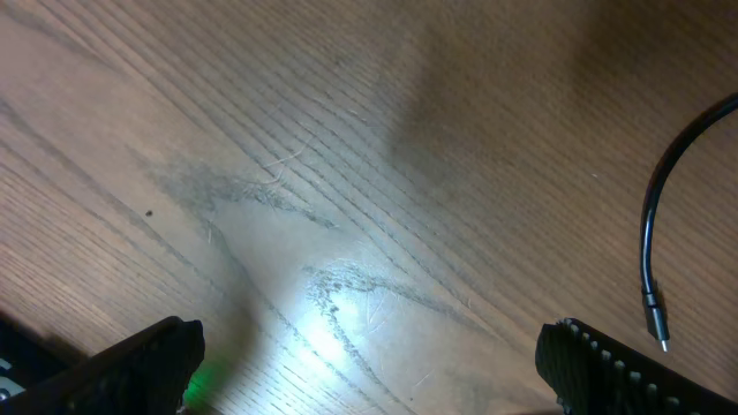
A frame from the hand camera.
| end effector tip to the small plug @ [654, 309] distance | 17.5 centimeters. |
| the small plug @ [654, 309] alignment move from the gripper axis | Right by 14.6 centimeters, then down by 5.8 centimeters. |
